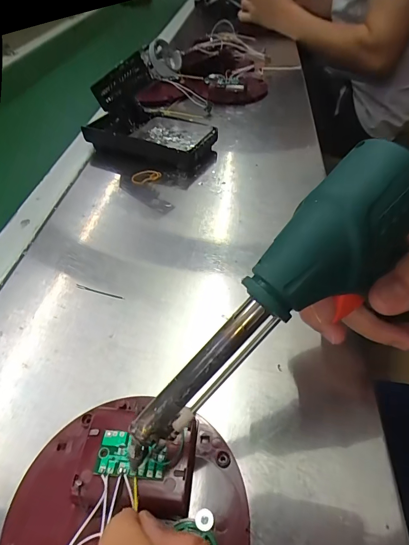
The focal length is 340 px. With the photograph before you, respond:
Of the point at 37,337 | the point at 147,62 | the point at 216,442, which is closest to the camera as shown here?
the point at 216,442

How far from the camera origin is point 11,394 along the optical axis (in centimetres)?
22.5

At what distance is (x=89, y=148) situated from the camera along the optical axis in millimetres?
469

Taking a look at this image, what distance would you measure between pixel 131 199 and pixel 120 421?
0.389 metres

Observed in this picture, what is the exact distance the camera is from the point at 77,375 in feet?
0.759

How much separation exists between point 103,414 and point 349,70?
89.8cm

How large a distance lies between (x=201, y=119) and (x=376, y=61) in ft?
1.483

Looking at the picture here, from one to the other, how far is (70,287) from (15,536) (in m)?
0.172

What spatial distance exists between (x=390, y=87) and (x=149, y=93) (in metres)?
0.558

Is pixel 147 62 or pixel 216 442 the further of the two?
pixel 147 62

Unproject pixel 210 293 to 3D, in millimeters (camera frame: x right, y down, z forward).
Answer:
(5, 16, 266)

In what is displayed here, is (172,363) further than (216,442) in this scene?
Yes

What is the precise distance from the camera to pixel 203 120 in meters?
0.527

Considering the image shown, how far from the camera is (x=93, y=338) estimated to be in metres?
0.253

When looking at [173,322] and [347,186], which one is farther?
[173,322]

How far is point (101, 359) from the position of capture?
9.42 inches

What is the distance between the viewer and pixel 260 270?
0.473 feet

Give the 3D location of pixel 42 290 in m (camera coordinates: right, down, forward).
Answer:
(-0.137, 0.016, 0.287)

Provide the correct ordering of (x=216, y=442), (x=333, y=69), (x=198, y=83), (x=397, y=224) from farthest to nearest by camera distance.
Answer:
(x=333, y=69)
(x=198, y=83)
(x=216, y=442)
(x=397, y=224)

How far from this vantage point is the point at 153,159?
43.0 centimetres

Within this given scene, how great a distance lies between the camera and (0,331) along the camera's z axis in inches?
10.28

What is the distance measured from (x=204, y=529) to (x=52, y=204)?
1.114 ft

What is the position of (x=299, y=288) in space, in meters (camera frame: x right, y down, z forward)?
(0.039, 0.007, 0.139)
